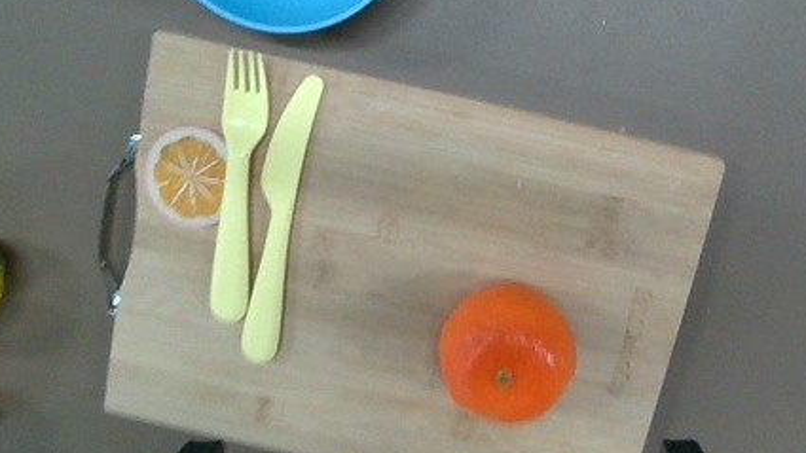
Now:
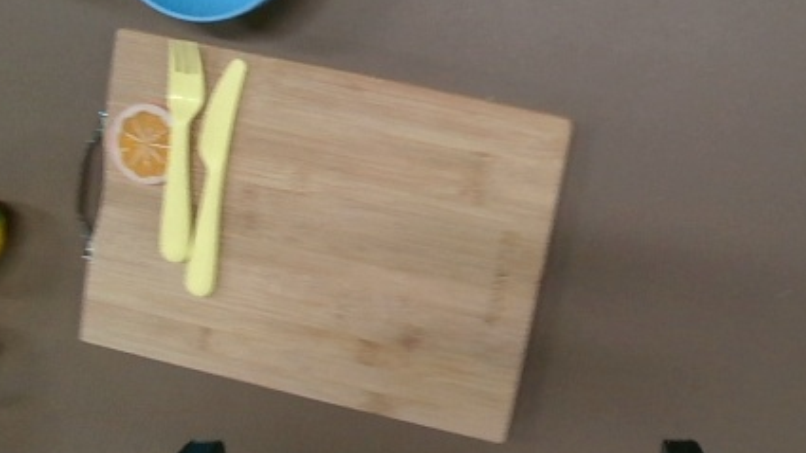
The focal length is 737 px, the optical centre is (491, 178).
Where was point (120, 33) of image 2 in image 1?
[158, 36]
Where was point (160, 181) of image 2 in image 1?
[209, 222]
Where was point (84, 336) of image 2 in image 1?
[109, 405]
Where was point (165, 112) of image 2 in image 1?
[218, 139]
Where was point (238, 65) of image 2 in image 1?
[312, 82]
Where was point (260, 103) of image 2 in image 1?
[341, 130]
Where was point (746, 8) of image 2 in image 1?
out of view
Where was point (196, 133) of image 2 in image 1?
[257, 166]
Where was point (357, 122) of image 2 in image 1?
[463, 156]
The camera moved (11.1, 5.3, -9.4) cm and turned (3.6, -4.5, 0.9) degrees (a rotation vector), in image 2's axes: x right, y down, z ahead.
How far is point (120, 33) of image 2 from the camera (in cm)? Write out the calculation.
Same point in image 1: (158, 36)
Lens distortion: small
With the camera's turn undone = (158, 36) rotated by (-3.6, 4.5, -0.9) degrees = (227, 92)
Disparity in x = 227 - 120 = 107 px
Pixels from centre = 227 - 491 = -264 px
Depth = (focal length * move right - pixels from centre * move ahead) / disparity = (737 * 11.1 - (-264) * (-9.4)) / 107 = (8180.7 - 2481.6) / 107 = 5699.1 / 107 = 53.3 cm
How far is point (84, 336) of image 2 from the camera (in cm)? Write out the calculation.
Same point in image 1: (109, 405)
Lens distortion: small
With the camera's turn undone = (109, 405) rotated by (-3.6, 4.5, -0.9) degrees = (176, 453)
Disparity in y = 453 - 336 = 117 px
Pixels from centre = 453 - 178 = 275 px
Depth = (focal length * move down - pixels from centre * move ahead) / disparity = (737 * 5.3 - 275 * (-9.4)) / 117 = (3906.1 - (-2585)) / 117 = 6491.1 / 117 = 55.5 cm
